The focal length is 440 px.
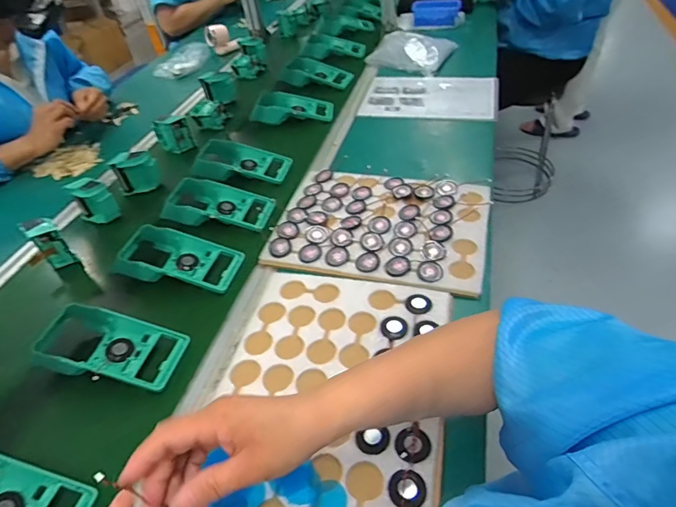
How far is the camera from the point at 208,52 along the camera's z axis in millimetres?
1405

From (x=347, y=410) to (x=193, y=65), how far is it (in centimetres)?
130.8

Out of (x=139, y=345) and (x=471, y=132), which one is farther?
(x=471, y=132)

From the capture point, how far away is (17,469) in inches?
17.58

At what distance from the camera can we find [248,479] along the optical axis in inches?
11.26

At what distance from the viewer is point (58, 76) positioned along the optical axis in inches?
43.51

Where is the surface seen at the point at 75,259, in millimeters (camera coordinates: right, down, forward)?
(-434, 9, 723)

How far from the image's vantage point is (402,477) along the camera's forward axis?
405mm

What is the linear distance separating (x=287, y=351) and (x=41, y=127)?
32.67 inches

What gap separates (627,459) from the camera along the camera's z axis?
8.45 inches

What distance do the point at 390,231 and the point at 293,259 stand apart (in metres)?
0.154

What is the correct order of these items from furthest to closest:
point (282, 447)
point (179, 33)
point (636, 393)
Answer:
point (179, 33) → point (282, 447) → point (636, 393)

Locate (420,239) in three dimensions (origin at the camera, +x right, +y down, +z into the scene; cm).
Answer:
(12.4, -2.1, 65.2)

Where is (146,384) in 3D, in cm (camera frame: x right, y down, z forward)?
(-23.0, 15.7, 52.5)

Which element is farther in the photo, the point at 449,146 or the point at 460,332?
the point at 449,146

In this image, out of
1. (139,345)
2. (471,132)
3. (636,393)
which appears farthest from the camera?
(471,132)

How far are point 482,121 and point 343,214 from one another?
37.7cm

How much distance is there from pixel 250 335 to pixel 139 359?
5.75 inches

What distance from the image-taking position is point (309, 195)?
0.767m

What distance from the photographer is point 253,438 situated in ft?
0.952

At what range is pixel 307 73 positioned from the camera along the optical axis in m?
1.134

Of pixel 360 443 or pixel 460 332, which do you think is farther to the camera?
pixel 360 443

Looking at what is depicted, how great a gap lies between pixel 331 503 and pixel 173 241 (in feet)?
1.559
